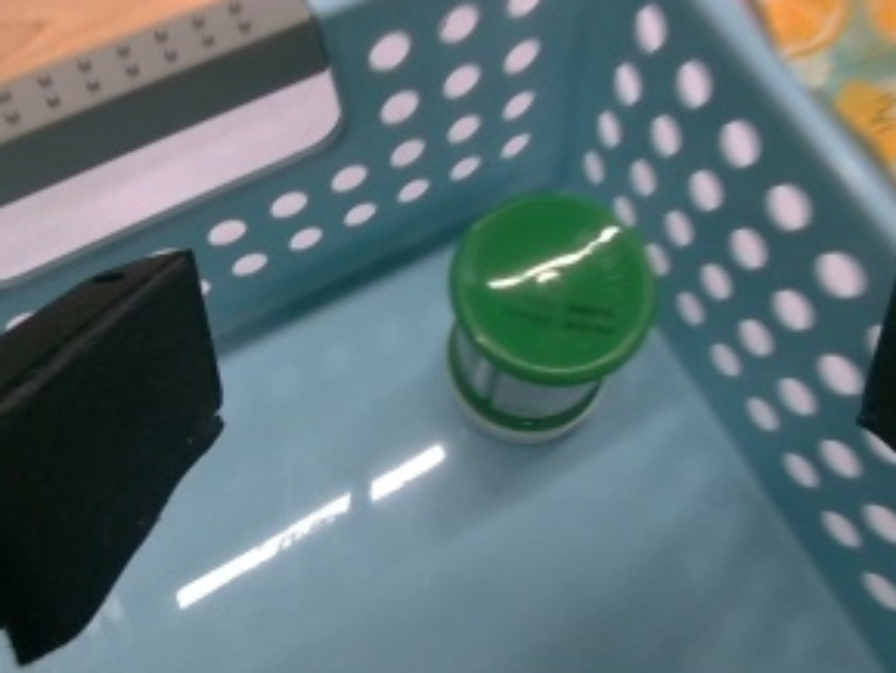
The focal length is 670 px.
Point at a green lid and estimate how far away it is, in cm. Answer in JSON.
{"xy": [553, 299], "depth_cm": 12.7}
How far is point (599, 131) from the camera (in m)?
0.164
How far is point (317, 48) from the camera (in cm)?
11.9
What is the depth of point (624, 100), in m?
0.150
